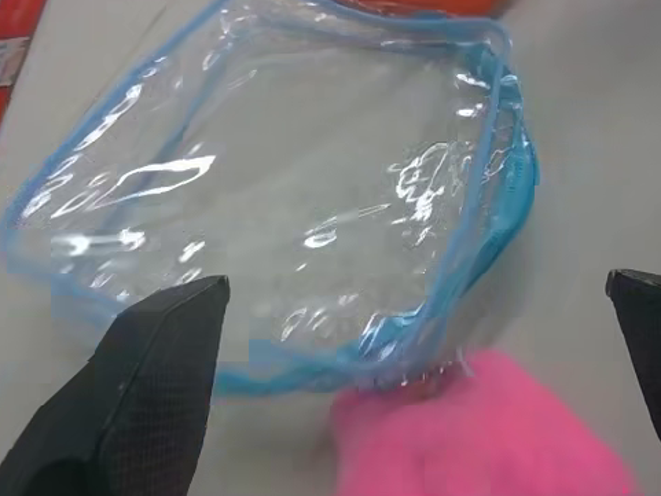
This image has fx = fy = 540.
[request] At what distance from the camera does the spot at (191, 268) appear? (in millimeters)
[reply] 256 mm
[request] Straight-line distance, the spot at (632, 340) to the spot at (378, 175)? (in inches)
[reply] 7.7 in
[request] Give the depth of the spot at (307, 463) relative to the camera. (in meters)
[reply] 0.181 m
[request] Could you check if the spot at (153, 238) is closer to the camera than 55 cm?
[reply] yes
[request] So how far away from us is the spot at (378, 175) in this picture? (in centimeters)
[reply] 27.7 cm
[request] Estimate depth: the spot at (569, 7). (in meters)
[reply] 0.345 m
